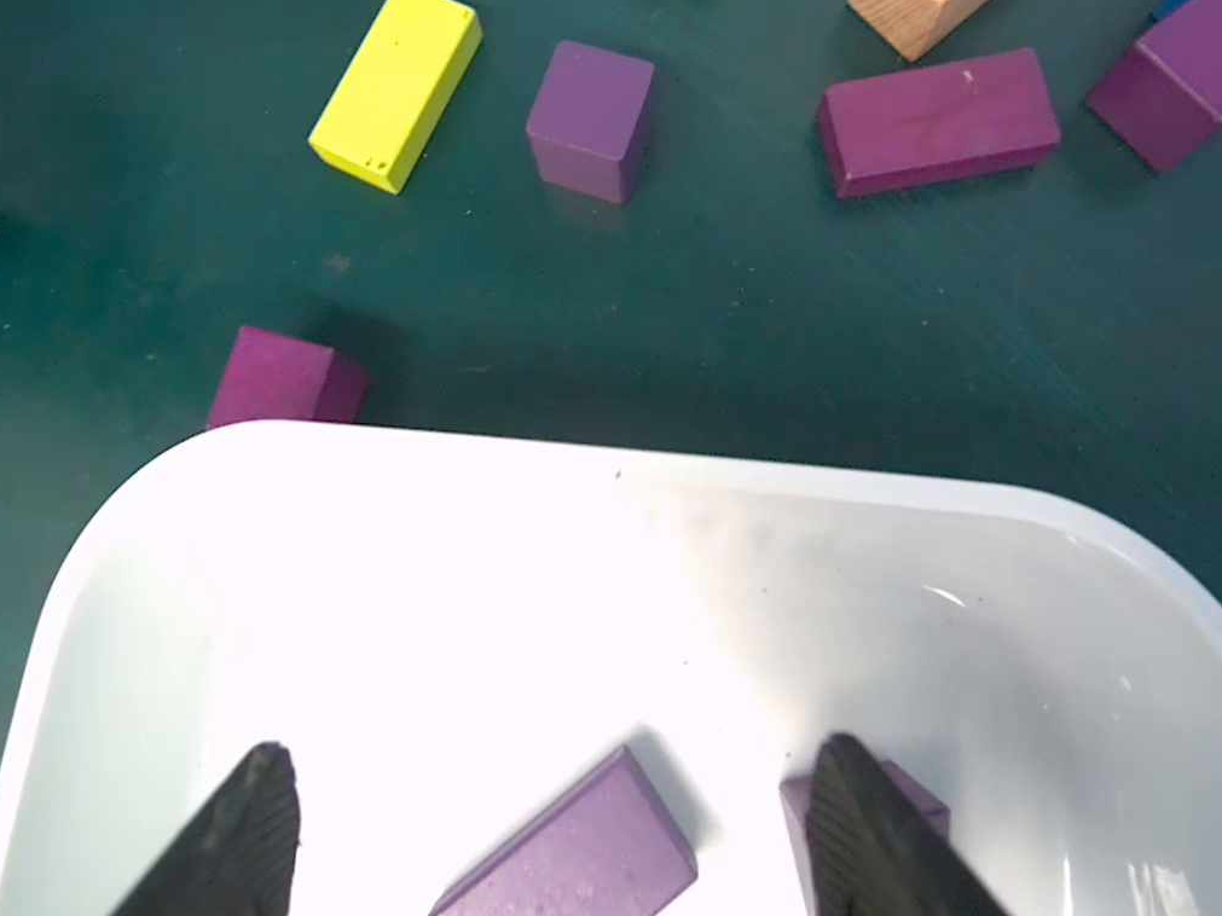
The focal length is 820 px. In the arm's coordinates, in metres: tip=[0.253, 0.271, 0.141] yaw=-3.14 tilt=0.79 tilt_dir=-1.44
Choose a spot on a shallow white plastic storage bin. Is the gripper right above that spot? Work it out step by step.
Shallow white plastic storage bin: at (630, 459)
Spot straight below the gripper: (598, 703)
Error right in the picture ≈ 0.011 m
Error up in the picture ≈ 0.049 m
Picture right, in the arm's axes = (cos(yaw), sin(yaw)) = (cos(-3.14), sin(-3.14)) = (-1.000, -0.002)
Picture up, in the arm's axes = (-sin(yaw), cos(yaw)) = (0.002, -1.000)
Move = error right × picture right + error up × picture up = 0.011 × (-1.000, -0.002) + 0.049 × (0.002, -1.000) = (-0.011, -0.049) m
Goal = tip + move = (0.253, 0.271) + (-0.011, -0.049) = (0.242, 0.222) m
Distance to move = √((-0.011)² + (-0.049)²) = 0.050 m
Lined up (within 0.02 m)? 0.050 ≥ 0.02, so no
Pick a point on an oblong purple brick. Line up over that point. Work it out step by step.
Oblong purple brick: at (562, 893)
Spot straight below the gripper: (598, 703)
Error right in the picture ≈ -0.008 m
Error up in the picture ≈ -0.039 m
Picture right, in the arm's axes = (cos(yaw), sin(yaw)) = (cos(-3.14), sin(-3.14)) = (-1.000, -0.002)
Picture up, in the arm's axes = (-sin(yaw), cos(yaw)) = (0.002, -1.000)
Move = error right × picture right + error up × picture up = -0.008 × (-1.000, -0.002) + (-0.039) × (0.002, -1.000) = (0.008, 0.039) m
Goal = tip + move = (0.253, 0.271) + (0.008, 0.039) = (0.261, 0.310) m
Distance to move = √(0.008² + 0.039²) = 0.040 m
Lined up before the move (within 0.02 m)? 0.040 ≥ 0.02, so no
